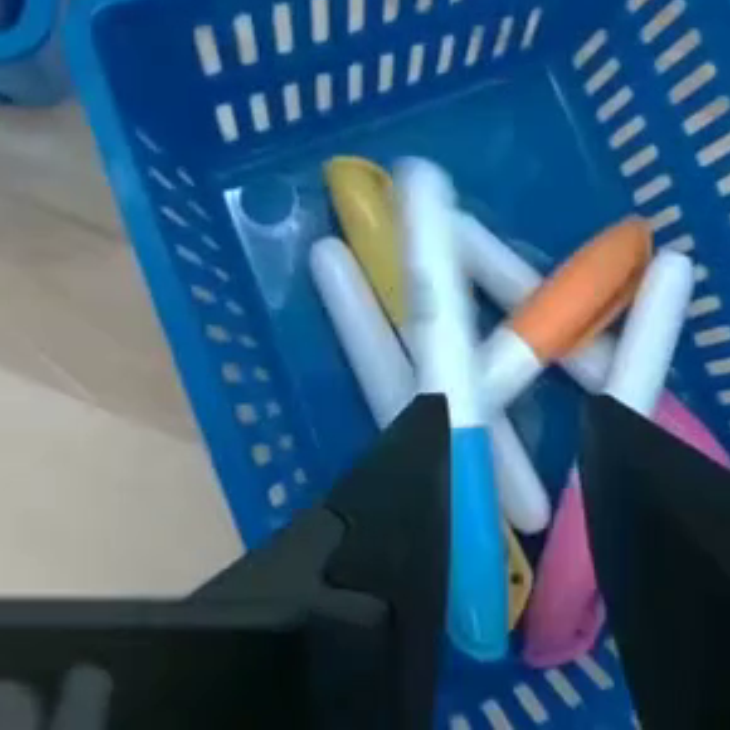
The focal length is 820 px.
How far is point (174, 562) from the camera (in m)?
0.17
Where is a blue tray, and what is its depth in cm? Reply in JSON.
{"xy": [509, 28], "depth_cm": 18.0}
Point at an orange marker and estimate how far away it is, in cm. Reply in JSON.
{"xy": [570, 310], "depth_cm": 16.3}
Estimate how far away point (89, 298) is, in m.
0.17
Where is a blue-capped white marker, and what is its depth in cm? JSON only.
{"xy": [441, 331], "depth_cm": 15.2}
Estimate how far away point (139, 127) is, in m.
0.13
